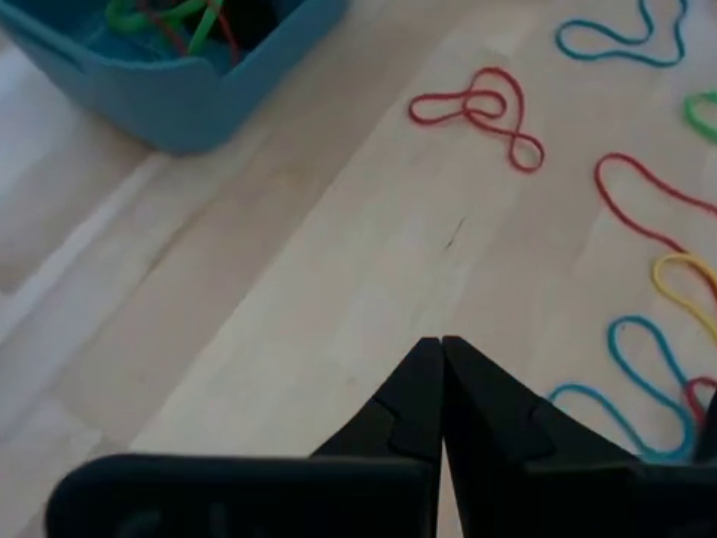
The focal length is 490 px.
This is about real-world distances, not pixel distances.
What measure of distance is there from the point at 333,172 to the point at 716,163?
0.810ft

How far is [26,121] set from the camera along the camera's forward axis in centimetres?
27.9

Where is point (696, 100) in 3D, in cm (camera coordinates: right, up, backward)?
(23.3, 11.6, -32.2)

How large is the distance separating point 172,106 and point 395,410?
20.6cm

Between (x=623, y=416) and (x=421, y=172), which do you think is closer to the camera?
(x=623, y=416)

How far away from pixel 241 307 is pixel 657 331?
21.9 centimetres

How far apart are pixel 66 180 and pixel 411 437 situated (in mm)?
271

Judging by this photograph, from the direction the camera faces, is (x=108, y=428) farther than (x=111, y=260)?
No

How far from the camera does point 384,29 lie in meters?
0.33

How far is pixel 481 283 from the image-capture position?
25.7cm

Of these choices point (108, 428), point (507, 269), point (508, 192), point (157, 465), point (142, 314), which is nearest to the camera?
point (157, 465)

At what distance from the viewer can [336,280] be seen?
0.827ft

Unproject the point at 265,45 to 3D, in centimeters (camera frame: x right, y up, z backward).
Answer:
(-4.7, 11.2, -24.5)

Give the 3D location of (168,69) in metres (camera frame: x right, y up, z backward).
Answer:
(-0.078, 0.082, -0.202)

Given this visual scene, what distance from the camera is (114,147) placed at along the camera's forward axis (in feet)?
0.91

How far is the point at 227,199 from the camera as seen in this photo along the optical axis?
0.27m

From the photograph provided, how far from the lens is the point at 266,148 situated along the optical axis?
28.3cm

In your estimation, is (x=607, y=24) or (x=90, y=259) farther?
(x=607, y=24)

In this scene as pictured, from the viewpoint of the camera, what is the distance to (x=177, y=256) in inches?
9.92

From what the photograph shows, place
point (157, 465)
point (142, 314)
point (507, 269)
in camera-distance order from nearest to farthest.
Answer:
1. point (157, 465)
2. point (142, 314)
3. point (507, 269)

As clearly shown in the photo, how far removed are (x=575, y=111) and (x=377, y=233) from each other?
164mm

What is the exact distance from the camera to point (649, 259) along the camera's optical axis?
27.0cm

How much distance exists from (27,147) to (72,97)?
3.7 cm
